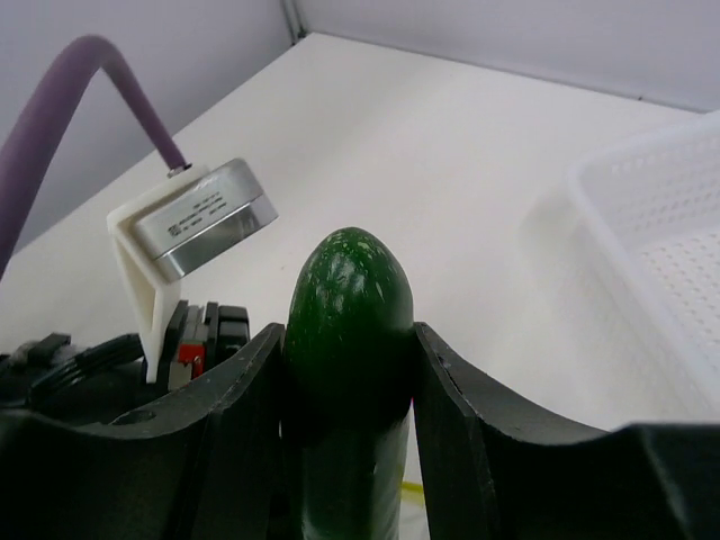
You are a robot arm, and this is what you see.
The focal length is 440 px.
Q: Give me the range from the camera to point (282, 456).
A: around 0.133 m
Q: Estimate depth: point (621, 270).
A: around 0.291 m
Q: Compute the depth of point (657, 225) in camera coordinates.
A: around 0.403 m
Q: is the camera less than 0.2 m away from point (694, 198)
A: no
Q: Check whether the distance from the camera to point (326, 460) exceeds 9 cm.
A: yes
